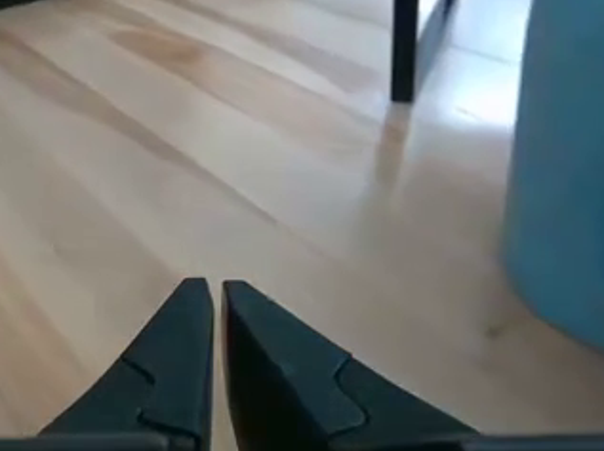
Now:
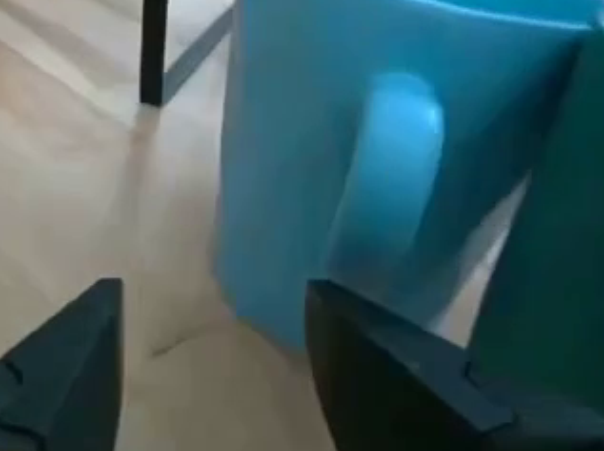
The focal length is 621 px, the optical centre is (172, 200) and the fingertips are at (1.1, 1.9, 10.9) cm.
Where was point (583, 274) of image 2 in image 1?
out of view
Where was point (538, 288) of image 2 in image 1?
out of view
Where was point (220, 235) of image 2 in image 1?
[512, 233]
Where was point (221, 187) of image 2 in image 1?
[512, 191]
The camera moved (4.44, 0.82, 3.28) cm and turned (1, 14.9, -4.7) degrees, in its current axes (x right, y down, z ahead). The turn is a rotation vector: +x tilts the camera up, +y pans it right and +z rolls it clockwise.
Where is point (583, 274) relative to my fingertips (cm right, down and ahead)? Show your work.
Same point in image 1: out of view, so can't triangulate
Depth by eye: about 10.0 cm
Right of the camera = (x - centre x) * depth / focal length = (583 - 172) * 10.0 / 621 = 6.6 cm
Down from the camera = (y - centre y) * depth / focal length = (274 - 200) * 10.0 / 621 = 1.2 cm
From the fingertips = (right, down, depth) - fingertips = (6.6, 1.2, 10.0) - (1.1, 1.9, 10.9) = (5.5, -0.7, -0.9) cm
Between the fingers? no
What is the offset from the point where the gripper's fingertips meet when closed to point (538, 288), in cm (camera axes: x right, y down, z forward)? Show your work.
Same point in image 1: out of view, so can't triangulate
Depth by eye: about 11.0 cm
Right of the camera = (x - centre x) * depth / focal length = (538 - 172) * 11.0 / 621 = 6.5 cm
Down from the camera = (y - centre y) * depth / focal length = (288 - 200) * 11.0 / 621 = 1.6 cm
From the fingertips = (right, down, depth) - fingertips = (6.5, 1.6, 11.0) - (1.1, 1.9, 10.9) = (5.4, -0.3, 0.1) cm
Between the fingers? no
